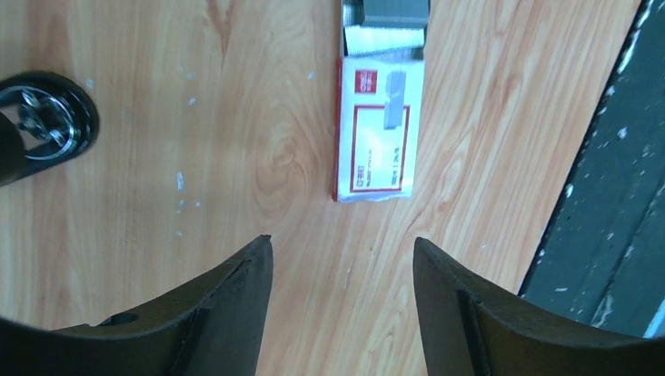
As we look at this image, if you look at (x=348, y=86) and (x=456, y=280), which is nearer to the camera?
(x=456, y=280)

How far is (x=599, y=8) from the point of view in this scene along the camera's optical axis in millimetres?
197

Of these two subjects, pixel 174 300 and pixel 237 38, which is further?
pixel 237 38

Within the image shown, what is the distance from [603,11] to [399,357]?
228 mm

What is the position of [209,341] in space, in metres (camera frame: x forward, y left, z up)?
(0.079, 0.025, -0.031)

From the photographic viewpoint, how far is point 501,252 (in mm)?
236

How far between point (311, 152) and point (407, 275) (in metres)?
0.095

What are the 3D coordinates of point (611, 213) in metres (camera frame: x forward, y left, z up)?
(0.240, -0.176, -0.016)

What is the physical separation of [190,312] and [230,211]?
0.398 feet

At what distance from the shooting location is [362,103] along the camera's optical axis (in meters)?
0.179

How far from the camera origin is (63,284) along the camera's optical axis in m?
0.193

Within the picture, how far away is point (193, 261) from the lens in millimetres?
201

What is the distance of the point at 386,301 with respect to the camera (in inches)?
9.15

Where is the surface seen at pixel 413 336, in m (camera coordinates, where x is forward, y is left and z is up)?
(0.245, -0.052, -0.094)

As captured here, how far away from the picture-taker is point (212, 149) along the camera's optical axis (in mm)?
185

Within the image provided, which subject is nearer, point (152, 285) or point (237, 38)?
point (237, 38)

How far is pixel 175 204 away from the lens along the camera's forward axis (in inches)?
7.49

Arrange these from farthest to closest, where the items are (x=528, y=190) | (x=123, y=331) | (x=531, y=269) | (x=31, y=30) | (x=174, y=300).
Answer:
(x=531, y=269)
(x=528, y=190)
(x=31, y=30)
(x=174, y=300)
(x=123, y=331)

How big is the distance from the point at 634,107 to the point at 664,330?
7.26 inches

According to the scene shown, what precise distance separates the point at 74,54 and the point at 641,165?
304 millimetres

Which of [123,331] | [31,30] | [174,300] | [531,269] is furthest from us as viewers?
[531,269]

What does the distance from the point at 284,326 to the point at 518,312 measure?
16.9cm

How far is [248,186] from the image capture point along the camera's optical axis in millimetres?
194
